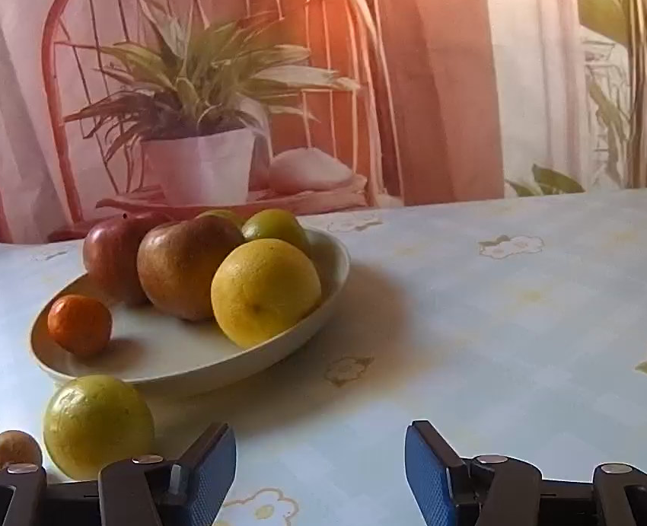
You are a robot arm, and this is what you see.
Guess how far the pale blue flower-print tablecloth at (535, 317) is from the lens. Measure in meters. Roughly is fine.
It's roughly 0.29m from the lens.
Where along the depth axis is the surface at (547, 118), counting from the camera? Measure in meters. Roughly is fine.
I'd say 0.55m.
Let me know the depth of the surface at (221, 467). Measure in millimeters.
113mm from the camera.
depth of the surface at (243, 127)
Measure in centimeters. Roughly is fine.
60cm, roughly.
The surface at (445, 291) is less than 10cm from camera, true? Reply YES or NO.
NO
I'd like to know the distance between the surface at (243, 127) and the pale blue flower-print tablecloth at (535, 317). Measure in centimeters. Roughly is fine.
About 41cm apart.
